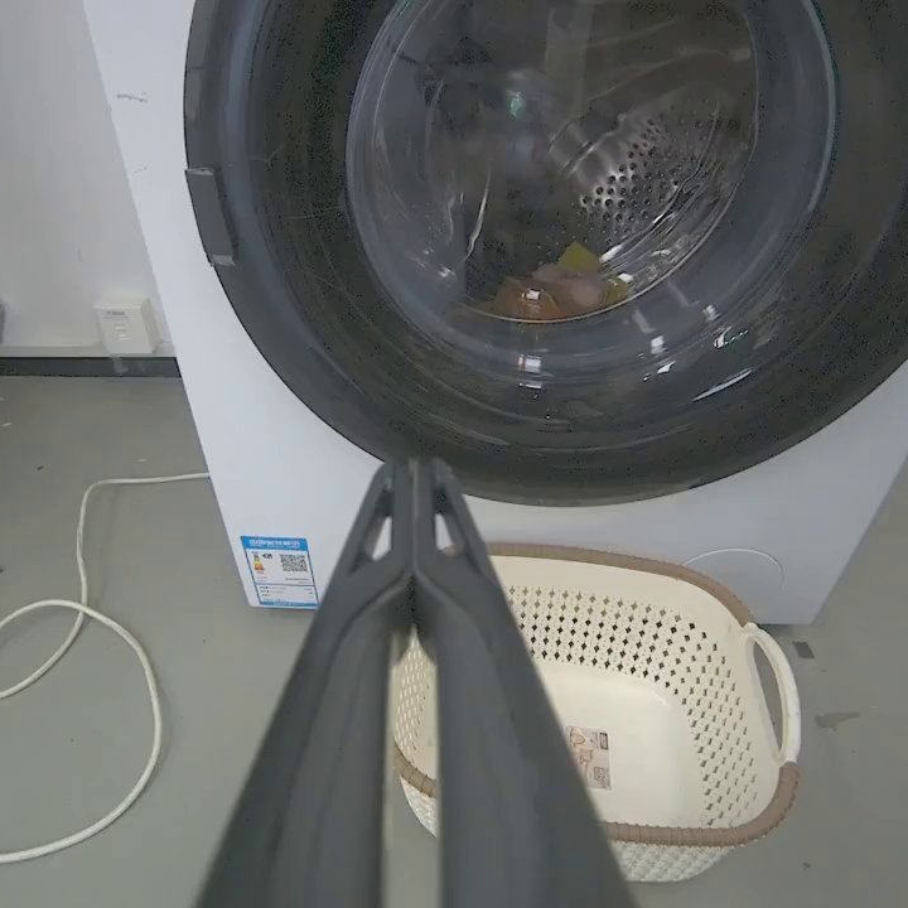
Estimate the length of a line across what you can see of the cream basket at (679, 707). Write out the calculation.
Actual size ≈ 24.5 cm
Edges: (615, 555), (737, 845)
Size in the image = √((737 - 615)² + (845 - 555)²) = 315 px
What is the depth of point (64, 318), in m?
1.128
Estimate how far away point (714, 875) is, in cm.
48.9
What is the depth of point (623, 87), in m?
0.390
